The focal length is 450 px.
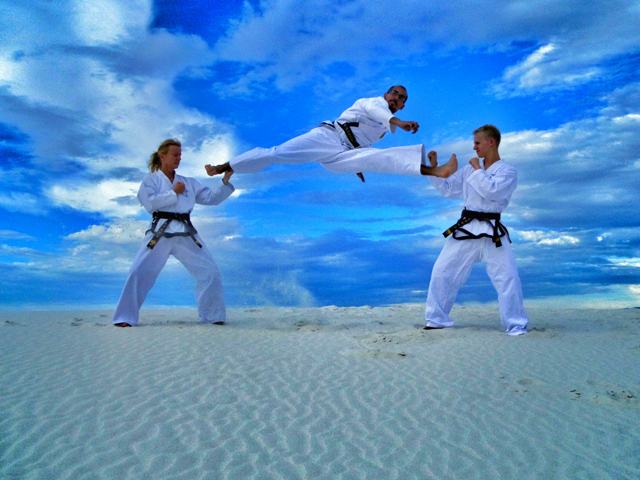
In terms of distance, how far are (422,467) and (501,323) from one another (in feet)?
14.0

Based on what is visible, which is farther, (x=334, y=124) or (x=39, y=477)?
(x=334, y=124)

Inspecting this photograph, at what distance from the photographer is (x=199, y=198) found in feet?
20.7

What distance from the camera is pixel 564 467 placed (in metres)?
2.44

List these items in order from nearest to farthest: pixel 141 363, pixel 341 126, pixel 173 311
pixel 141 363 < pixel 341 126 < pixel 173 311

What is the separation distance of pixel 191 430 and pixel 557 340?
4.49 m

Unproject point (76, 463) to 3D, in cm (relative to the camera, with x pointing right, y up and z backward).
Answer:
(-126, -115, -230)

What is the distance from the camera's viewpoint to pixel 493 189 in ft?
16.9

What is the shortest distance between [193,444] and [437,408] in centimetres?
166

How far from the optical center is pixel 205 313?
19.9 feet

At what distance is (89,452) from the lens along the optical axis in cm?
240

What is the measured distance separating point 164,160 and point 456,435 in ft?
16.2

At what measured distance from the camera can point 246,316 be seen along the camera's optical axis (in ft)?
24.8

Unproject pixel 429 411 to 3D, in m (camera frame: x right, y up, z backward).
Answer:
(0.75, -1.18, -3.07)

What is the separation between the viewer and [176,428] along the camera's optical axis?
2672 millimetres

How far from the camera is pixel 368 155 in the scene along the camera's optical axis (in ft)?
15.7

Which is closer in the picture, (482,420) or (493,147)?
(482,420)

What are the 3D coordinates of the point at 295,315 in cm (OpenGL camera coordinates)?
(-43, -133, -785)

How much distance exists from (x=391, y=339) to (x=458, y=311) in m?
4.13

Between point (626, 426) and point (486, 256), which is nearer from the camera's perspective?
point (626, 426)

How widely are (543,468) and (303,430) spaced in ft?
4.43

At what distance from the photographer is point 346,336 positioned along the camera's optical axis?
17.9ft

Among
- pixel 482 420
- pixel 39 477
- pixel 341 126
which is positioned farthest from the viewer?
pixel 341 126
